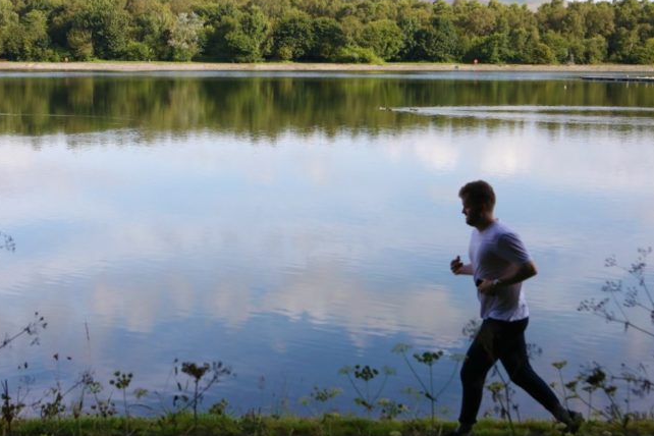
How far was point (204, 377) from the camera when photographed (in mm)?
8676

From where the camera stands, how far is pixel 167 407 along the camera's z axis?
779cm

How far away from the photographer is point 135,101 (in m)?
48.1

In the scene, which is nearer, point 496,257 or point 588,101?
point 496,257

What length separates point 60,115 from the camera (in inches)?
1502

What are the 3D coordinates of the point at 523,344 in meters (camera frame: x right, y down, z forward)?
(1.19, 0.77, 5.82)

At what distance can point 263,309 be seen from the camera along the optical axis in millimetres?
10988

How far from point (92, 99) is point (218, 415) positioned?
44426 mm

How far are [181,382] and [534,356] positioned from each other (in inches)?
128

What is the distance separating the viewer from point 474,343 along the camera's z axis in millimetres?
5762

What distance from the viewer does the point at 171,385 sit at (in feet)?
27.9

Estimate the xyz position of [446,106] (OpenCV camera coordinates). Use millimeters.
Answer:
(5694, -5307, 45394)

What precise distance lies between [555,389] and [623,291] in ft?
11.4

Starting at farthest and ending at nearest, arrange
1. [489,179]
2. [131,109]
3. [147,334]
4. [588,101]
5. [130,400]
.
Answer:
[588,101] → [131,109] → [489,179] → [147,334] → [130,400]

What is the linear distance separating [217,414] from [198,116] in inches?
1321

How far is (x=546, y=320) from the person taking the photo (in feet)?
34.3

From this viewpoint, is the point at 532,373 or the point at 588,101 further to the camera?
the point at 588,101

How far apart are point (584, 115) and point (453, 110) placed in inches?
222

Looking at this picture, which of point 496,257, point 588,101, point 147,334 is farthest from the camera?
point 588,101

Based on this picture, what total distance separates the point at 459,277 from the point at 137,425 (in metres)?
6.50

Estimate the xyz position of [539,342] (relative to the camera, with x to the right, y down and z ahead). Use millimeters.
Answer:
(2141, 1257, 9675)

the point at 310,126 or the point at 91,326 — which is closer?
the point at 91,326

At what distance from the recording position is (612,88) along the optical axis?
6957 cm
